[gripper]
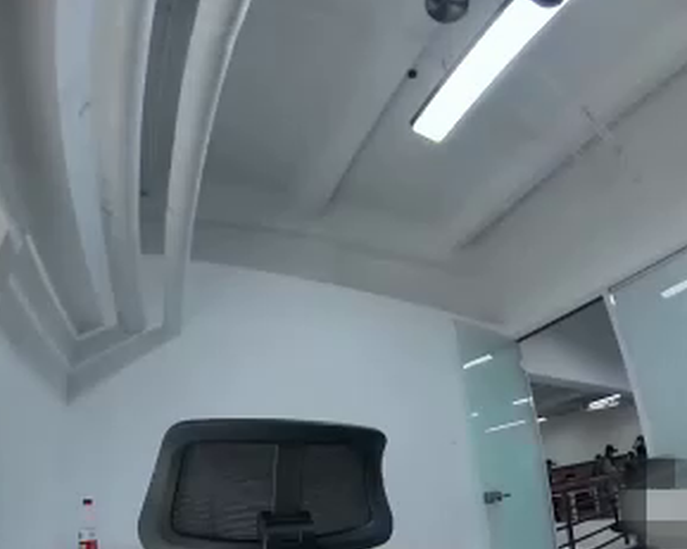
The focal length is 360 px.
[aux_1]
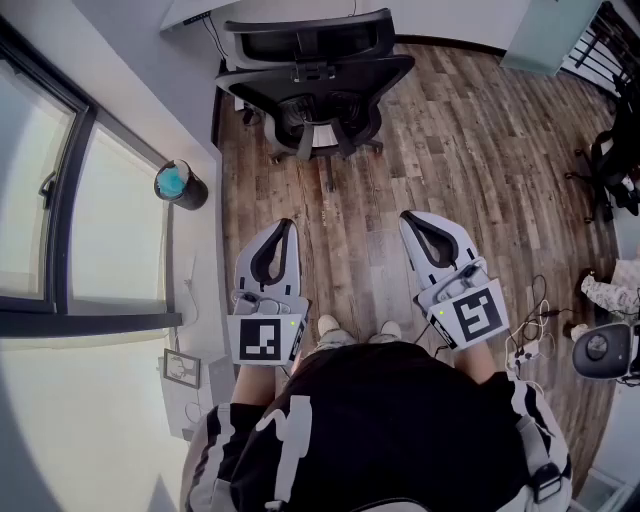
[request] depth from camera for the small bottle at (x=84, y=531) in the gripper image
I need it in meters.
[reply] 0.82
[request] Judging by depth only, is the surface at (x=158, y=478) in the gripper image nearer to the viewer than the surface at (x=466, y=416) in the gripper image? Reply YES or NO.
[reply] YES.
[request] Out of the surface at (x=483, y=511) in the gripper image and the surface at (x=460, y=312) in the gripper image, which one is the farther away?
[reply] surface at (x=460, y=312) in the gripper image
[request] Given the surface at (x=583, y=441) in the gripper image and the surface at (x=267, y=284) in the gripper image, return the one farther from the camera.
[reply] surface at (x=583, y=441) in the gripper image
